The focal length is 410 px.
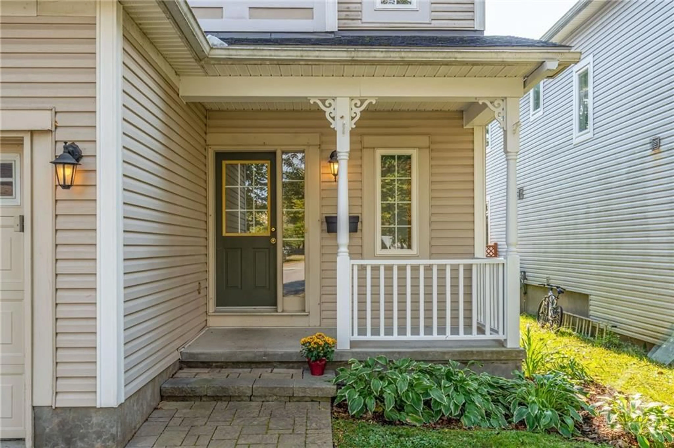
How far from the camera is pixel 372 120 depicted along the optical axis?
5055mm

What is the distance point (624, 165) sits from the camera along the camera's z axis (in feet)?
20.3

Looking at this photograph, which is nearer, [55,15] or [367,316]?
[55,15]

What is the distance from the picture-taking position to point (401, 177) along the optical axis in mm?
5109

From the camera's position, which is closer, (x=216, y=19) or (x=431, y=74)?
(x=431, y=74)

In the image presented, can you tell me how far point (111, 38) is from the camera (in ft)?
8.87

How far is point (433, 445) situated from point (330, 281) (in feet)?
8.17

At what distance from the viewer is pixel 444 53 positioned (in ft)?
11.7

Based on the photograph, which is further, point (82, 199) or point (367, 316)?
point (367, 316)

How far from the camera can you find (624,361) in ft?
16.8

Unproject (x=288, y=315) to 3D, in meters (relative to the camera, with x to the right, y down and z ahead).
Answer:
(-0.59, 1.11, 4.93)

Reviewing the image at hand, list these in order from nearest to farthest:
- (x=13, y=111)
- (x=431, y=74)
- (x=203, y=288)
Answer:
1. (x=13, y=111)
2. (x=431, y=74)
3. (x=203, y=288)

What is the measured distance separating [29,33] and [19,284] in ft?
5.57

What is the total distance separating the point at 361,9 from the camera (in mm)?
5141

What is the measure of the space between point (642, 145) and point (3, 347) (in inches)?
300

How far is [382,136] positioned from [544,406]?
3.31 meters

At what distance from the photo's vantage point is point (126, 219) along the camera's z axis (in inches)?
113

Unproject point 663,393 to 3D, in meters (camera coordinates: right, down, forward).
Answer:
(3.21, 1.67, 3.99)

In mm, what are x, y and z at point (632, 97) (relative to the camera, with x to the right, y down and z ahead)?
(4408, -1882, 6055)

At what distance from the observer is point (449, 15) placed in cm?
512

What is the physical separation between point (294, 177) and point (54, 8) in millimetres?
2856

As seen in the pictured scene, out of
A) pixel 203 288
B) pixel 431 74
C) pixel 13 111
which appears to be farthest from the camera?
pixel 203 288

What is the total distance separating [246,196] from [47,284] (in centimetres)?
261
